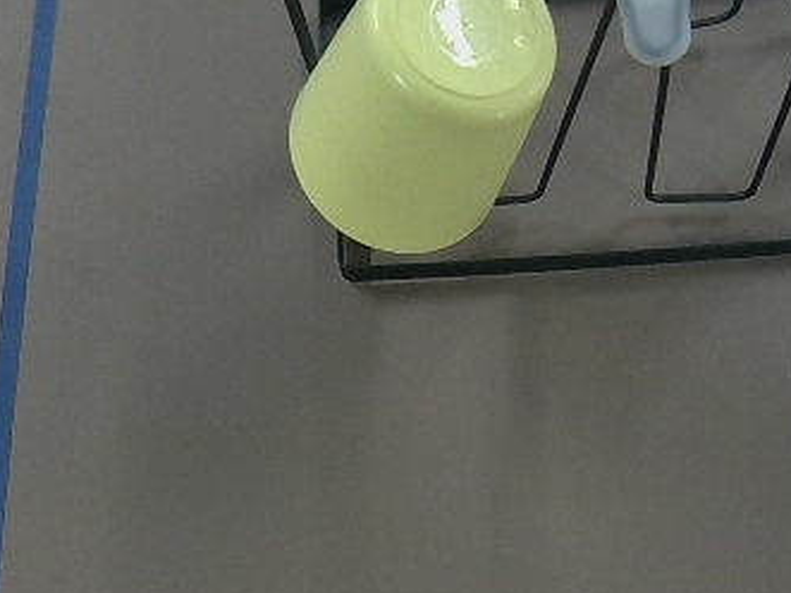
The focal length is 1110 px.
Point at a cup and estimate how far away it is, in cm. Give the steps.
Position in the image: (414, 113)
Opposite edges: (328, 47), (523, 145)
Size in pixels = sqrt((523 - 328)^2 + (145 - 47)^2) = 218 px
Physical size ≈ 6.4 cm
Distance = focal length * physical size / size in pixels = 1110 * 6.4 / 218 = 32.6 cm
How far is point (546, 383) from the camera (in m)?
0.45
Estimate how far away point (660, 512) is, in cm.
44.1
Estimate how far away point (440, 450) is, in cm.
45.0
